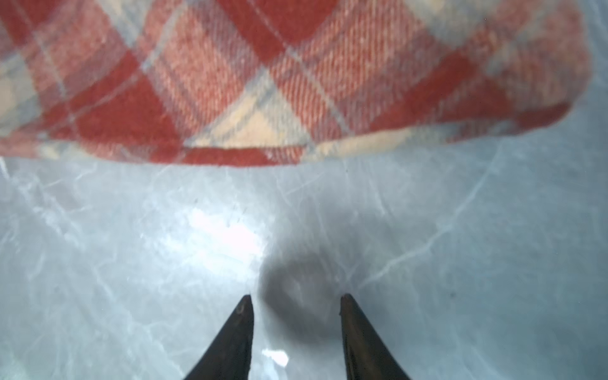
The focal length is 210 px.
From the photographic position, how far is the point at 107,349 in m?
0.118

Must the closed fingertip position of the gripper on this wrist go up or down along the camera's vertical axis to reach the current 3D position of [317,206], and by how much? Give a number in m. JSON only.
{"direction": "up", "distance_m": 0.041}

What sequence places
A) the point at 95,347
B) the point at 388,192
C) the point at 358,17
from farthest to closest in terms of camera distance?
the point at 95,347 > the point at 388,192 > the point at 358,17

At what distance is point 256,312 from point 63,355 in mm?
117

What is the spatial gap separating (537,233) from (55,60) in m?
0.231

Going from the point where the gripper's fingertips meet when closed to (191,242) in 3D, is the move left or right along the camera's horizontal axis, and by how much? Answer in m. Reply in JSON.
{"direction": "left", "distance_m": 0.052}

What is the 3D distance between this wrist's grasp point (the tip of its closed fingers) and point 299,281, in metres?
0.011

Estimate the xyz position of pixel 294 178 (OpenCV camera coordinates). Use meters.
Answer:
(-0.001, -0.003, 0.100)

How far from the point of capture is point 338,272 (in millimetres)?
101

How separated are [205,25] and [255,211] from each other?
75 mm

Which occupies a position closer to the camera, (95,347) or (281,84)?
(281,84)

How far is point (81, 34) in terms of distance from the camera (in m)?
0.099

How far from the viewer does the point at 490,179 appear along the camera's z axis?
91 millimetres

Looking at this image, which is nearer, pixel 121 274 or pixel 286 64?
pixel 286 64

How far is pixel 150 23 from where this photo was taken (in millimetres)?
91

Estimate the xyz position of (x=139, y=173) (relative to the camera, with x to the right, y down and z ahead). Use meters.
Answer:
(-0.079, -0.005, 0.108)

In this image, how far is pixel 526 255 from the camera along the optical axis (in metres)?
0.092

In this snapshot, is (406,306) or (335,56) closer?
(335,56)

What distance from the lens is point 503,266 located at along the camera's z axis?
94mm

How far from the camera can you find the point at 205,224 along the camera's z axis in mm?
106

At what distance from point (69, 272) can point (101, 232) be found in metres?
0.030

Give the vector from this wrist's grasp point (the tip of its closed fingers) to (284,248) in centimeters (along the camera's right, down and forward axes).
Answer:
(-0.5, -2.1, 0.9)

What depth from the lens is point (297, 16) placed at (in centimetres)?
8.1

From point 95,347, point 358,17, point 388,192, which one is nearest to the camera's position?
point 358,17

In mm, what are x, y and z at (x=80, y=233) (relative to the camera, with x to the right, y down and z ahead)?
(-116, 25, 114)

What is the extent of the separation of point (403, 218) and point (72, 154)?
0.155 meters

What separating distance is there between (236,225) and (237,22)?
0.269ft
